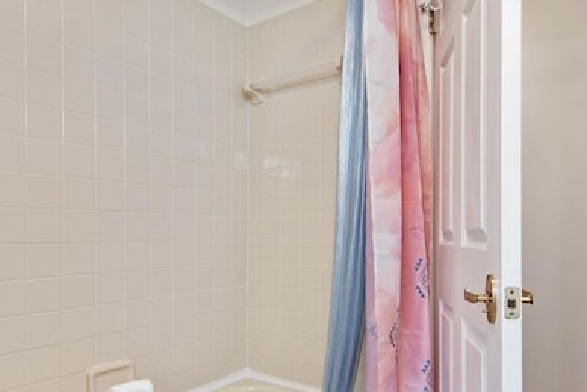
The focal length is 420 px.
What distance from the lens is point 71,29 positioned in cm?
144

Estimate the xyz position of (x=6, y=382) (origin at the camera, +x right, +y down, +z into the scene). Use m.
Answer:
(-0.84, 0.55, 1.20)

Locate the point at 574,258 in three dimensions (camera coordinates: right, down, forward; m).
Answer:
(1.43, 0.32, 2.12)

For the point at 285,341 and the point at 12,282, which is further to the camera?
the point at 285,341

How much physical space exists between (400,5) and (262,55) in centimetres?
81

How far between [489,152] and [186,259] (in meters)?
1.24

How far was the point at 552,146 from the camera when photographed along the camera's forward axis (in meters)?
2.22

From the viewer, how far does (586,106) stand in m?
2.15

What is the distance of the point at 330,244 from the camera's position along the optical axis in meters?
1.79

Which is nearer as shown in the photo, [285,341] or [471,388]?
[471,388]

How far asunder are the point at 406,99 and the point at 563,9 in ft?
4.78

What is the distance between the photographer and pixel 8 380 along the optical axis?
3.94ft

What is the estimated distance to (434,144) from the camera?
5.02 ft

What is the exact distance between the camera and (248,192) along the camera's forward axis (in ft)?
6.73

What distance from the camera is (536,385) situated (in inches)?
85.0

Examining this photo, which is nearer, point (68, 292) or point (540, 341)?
point (68, 292)

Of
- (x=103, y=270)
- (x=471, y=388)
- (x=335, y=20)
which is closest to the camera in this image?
(x=471, y=388)

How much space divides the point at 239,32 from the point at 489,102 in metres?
1.44

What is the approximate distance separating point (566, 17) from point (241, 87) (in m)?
1.70

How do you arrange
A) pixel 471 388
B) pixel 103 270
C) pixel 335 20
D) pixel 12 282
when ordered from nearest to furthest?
pixel 471 388, pixel 12 282, pixel 103 270, pixel 335 20

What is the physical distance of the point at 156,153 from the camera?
165 cm

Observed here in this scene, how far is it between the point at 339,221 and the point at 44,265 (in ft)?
3.11

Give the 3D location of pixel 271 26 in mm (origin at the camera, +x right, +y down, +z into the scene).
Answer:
(-103, -787, 2048)
